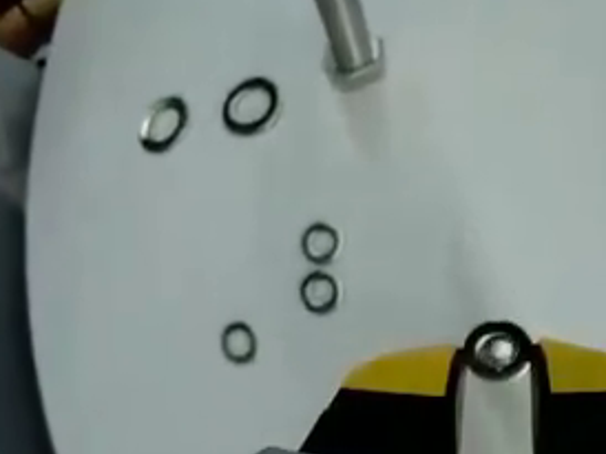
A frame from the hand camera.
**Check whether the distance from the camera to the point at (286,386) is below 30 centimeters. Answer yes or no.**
yes

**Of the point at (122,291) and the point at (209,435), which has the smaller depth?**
point at (209,435)

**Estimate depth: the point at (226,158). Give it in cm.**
24.5

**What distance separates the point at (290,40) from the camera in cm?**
25.8

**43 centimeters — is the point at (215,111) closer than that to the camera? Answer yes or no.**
yes

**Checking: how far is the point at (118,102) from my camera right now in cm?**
28.8

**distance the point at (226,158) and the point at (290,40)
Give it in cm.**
7.8

